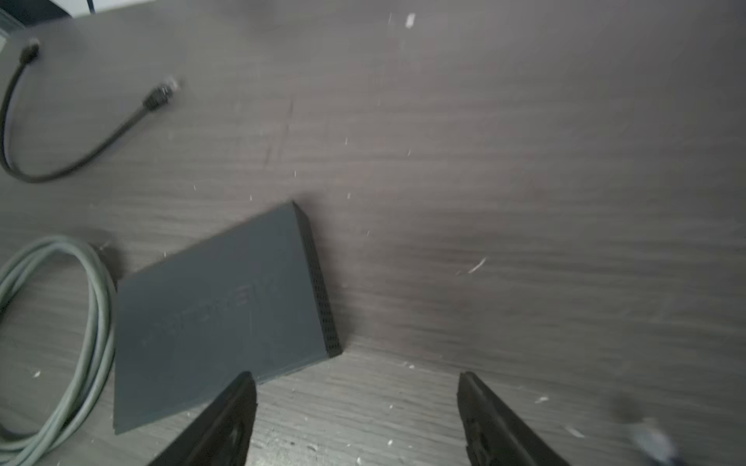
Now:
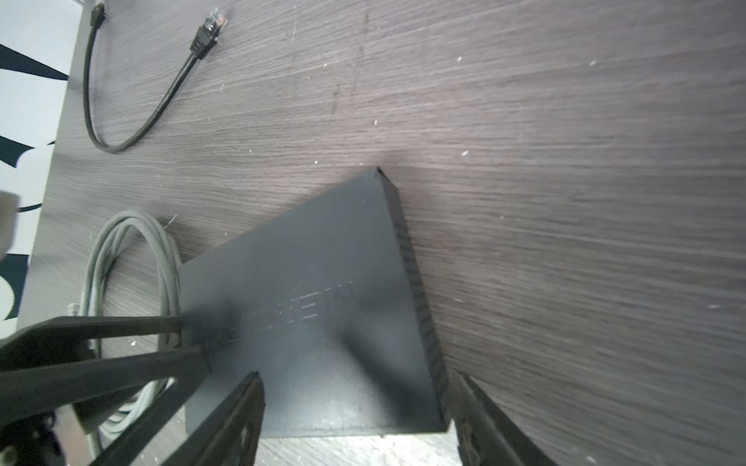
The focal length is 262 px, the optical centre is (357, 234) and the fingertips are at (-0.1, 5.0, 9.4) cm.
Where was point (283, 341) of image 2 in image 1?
[217, 326]
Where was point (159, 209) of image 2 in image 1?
[89, 235]
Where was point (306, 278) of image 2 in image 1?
[237, 278]
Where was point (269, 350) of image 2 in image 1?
[206, 332]
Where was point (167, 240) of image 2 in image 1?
[99, 262]
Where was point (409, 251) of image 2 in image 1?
[313, 255]
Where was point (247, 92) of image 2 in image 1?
[194, 143]
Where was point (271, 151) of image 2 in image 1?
[214, 189]
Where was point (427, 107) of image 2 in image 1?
[328, 167]
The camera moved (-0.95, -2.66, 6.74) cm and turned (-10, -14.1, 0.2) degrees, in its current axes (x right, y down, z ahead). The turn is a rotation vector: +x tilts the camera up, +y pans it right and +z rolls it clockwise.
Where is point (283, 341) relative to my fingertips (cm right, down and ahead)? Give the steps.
Match in image 1: (217, 326)
Lens distortion: small
Without the rotation = (217, 326) rotated by (10, 14.1, -0.2) degrees = (296, 272)
Shift in y = 272 - 341 = -69 px
Pixels from centre = 272 - 234 = 38 px
Depth = (focal length * move down - pixels from centre * move ahead) / shift = (262 * (-2.66) - 38 * 6.74) / (-69) = (-696.92 - 256.12) / (-69) = -953.04 / (-69) = 13.8 cm
Right of the camera ~ -3.9 cm
Down from the camera ~ 5.3 cm
From the fingertips = (right, down, depth) - fingertips = (-3.9, 5.3, 13.8) - (-0.1, 5.0, 9.4) = (-3.8, 0.3, 4.4) cm
Between the fingers? no
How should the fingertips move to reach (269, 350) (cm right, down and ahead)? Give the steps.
Match in image 1: (206, 332)
Lens distortion: small
Without the rotation = (206, 332) rotated by (10, 14.1, -0.2) degrees = (287, 276)
Shift in y = 276 - 350 = -74 px
Pixels from centre = 276 - 234 = 42 px
Depth = (focal length * move down - pixels from centre * move ahead) / shift = (262 * (-2.66) - 42 * 6.74) / (-74) = (-696.92 - 283.08) / (-74) = -980 / (-74) = 13.2 cm
Right of the camera ~ -4.4 cm
Down from the camera ~ 5.5 cm
From the fingertips = (right, down, depth) - fingertips = (-4.4, 5.5, 13.2) - (-0.1, 5.0, 9.4) = (-4.3, 0.5, 3.8) cm
Between the fingers? no
